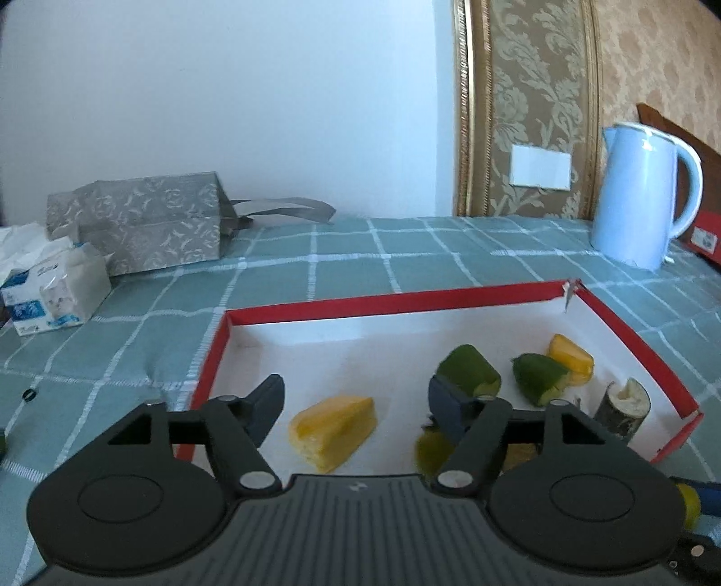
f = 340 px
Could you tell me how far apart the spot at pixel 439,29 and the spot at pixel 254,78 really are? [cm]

Estimated: 39.9 centimeters.

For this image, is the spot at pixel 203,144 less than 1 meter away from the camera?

yes

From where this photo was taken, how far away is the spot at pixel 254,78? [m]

I'd say 0.553 meters.

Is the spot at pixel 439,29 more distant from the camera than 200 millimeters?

yes

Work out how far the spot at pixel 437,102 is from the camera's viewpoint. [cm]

61.9 centimeters.

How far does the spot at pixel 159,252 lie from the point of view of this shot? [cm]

The spot at pixel 159,252 sits about 38.3 centimeters away.

